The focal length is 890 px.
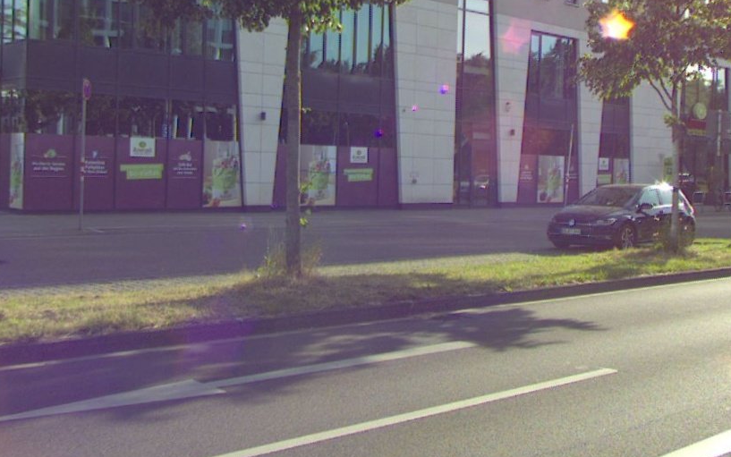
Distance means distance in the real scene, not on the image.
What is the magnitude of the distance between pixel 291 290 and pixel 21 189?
14.1 metres

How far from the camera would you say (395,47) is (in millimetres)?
30162

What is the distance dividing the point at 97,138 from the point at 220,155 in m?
3.95

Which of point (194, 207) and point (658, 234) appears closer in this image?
point (658, 234)

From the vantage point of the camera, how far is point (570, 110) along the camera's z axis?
37488 millimetres

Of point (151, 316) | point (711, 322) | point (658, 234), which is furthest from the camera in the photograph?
point (658, 234)

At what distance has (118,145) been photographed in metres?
23.3

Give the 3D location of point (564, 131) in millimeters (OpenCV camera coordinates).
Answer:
(8088, -3872, 36931)

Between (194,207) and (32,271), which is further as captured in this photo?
(194,207)

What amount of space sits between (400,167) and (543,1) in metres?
10.1

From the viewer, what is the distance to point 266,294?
386 inches

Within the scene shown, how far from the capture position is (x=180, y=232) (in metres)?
19.4

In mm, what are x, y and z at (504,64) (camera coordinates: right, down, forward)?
(5235, -6010, 34042)

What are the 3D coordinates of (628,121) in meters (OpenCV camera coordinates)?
(11.79, -4.69, 40.81)

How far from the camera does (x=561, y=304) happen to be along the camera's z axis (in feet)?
36.2

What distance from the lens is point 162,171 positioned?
24317 mm

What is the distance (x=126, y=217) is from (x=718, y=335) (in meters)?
16.0

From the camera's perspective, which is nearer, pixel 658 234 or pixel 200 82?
pixel 658 234

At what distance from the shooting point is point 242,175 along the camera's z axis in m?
26.1

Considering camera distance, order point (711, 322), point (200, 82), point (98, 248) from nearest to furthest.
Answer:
point (711, 322) → point (98, 248) → point (200, 82)

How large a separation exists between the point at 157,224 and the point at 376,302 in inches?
466

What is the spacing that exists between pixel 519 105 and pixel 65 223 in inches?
792

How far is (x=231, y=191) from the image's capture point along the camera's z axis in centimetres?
2597
